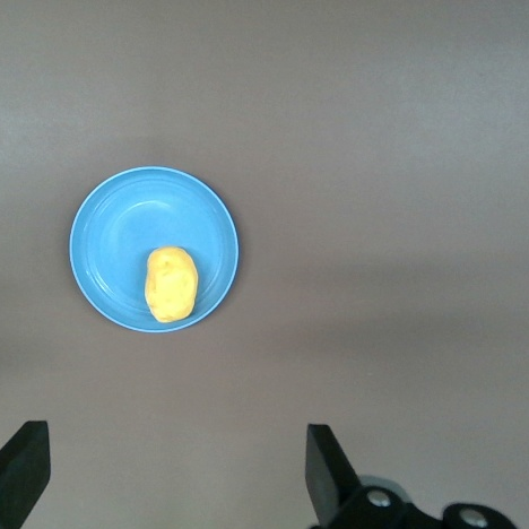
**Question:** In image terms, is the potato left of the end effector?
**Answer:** Yes

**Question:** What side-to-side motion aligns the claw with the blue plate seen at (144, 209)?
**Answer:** 6.5 cm to the left

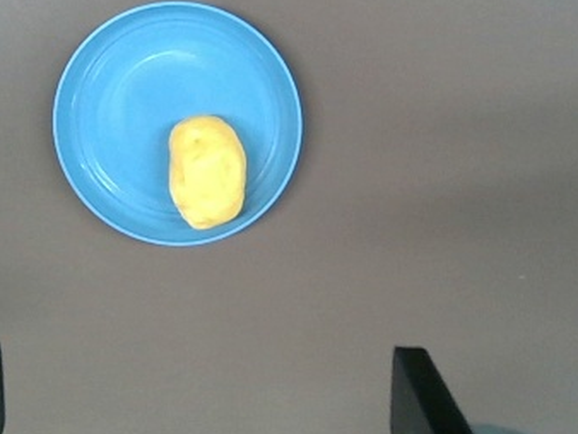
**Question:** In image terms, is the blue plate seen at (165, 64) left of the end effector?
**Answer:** Yes

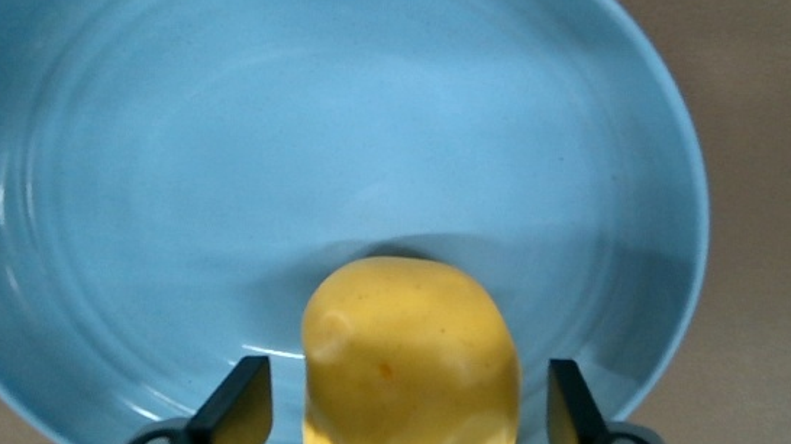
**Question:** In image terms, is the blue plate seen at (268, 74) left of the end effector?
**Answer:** Yes

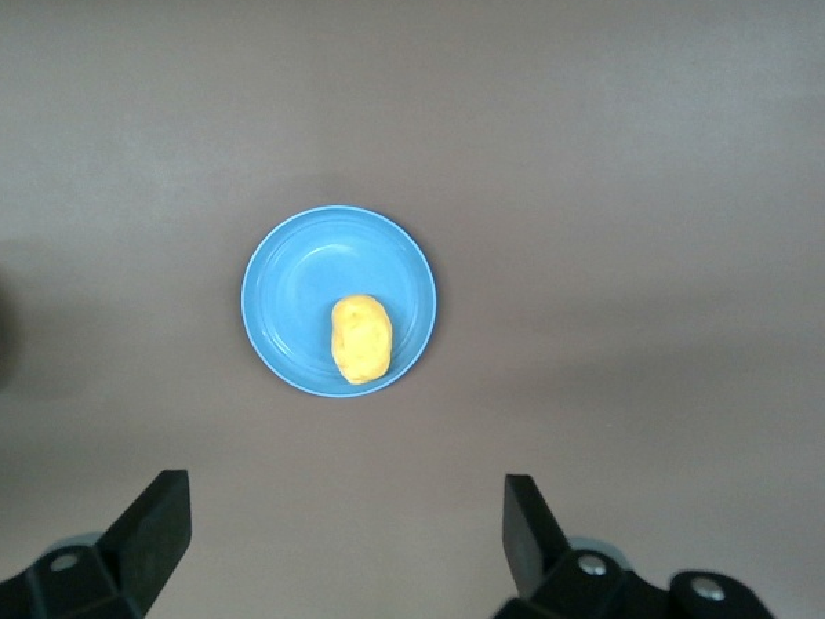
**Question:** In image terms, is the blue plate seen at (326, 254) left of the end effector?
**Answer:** Yes

